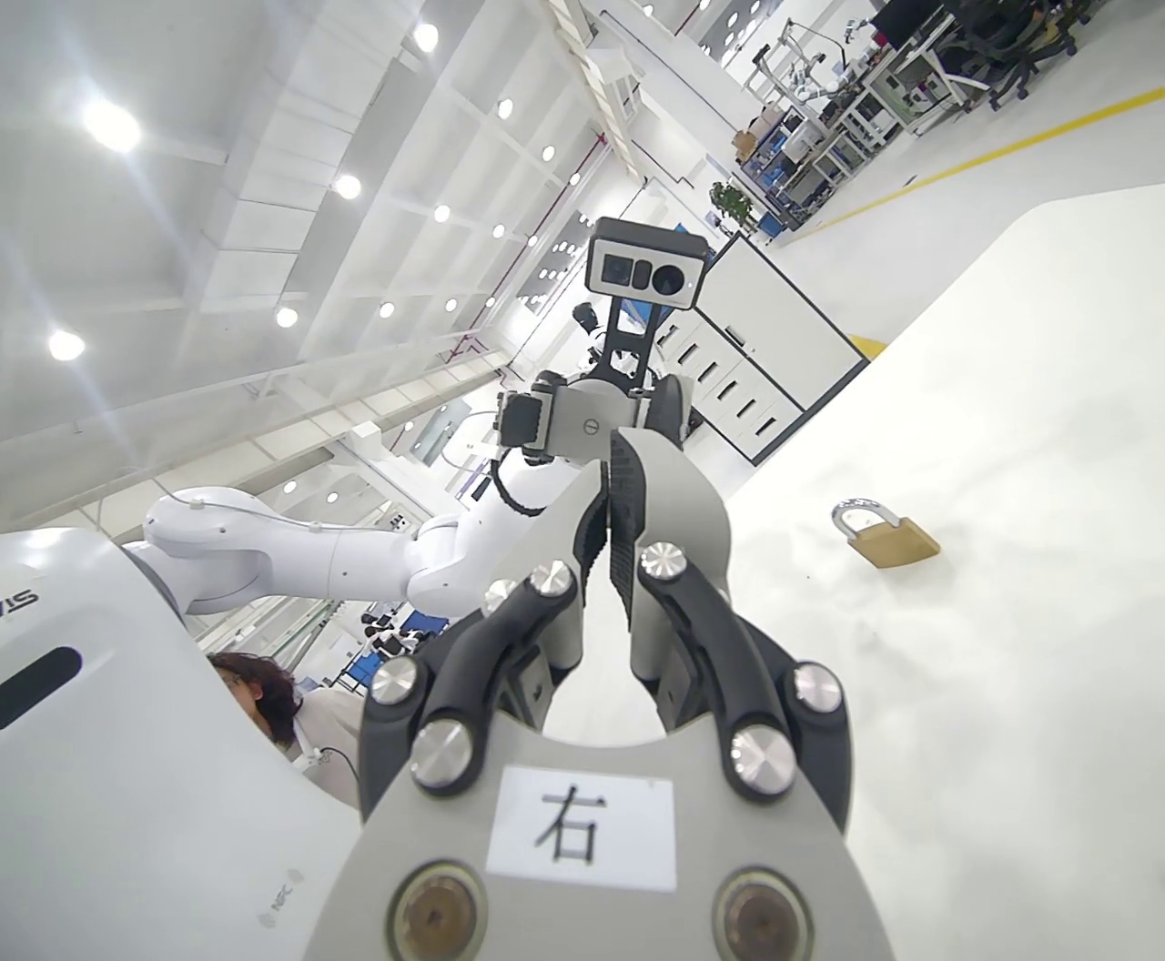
Q1. Work out how long the white label is.
A1. 2.1 cm

Q2. Please tell me the depth of the brass padlock as seen from the camera.
A2. 27.8 cm

